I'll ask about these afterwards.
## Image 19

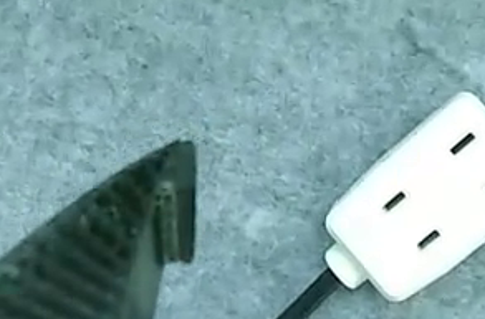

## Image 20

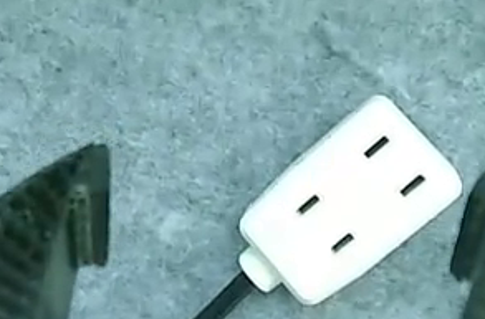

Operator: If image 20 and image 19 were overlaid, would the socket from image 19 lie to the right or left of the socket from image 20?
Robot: right
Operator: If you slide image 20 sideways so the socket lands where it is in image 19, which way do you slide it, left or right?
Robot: right
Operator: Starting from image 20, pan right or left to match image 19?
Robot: left
